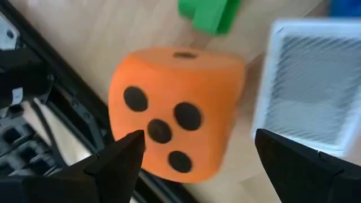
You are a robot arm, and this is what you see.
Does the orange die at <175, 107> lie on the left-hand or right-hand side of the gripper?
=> left
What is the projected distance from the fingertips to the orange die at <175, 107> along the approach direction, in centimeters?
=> 0.8
